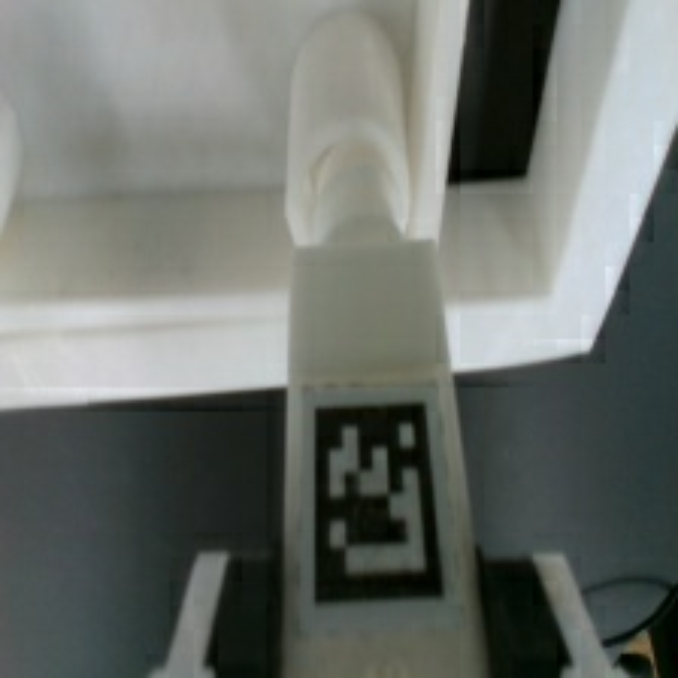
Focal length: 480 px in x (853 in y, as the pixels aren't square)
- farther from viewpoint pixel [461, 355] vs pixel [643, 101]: Pixel [461, 355].
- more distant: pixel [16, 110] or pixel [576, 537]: Pixel [576, 537].
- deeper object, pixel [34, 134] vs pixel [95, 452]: Pixel [95, 452].
